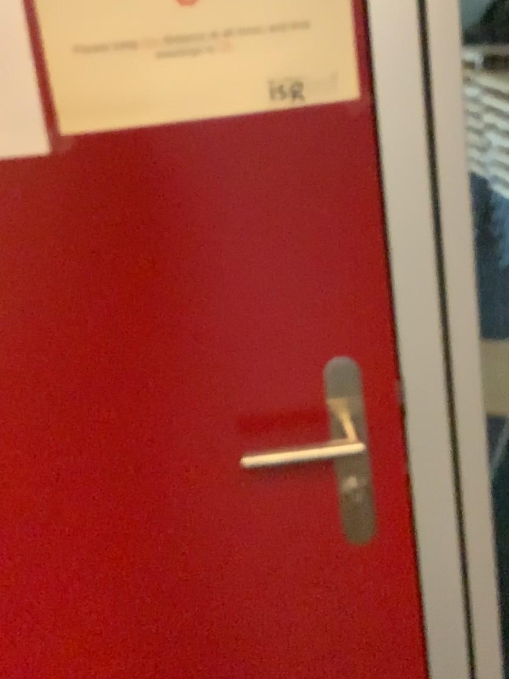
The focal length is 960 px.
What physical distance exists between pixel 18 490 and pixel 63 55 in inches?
18.5

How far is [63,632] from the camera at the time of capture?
116 centimetres

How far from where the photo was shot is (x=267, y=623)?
3.84ft

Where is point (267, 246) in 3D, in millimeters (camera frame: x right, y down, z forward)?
(13, -97, 1002)

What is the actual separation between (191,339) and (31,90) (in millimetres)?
301

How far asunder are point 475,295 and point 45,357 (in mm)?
1918

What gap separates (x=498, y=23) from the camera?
8.06 feet

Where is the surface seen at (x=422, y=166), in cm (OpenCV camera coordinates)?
(17, -18, 98)

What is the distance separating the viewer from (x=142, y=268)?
100 cm

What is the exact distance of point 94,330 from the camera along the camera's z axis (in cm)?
102

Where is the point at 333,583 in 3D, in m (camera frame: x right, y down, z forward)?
(0.09, 0.28, 1.16)

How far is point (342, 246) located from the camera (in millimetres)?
1006

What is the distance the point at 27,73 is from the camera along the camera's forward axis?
92 cm

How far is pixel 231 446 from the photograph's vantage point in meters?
1.08

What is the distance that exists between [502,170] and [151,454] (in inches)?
87.4

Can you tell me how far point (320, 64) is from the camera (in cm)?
93
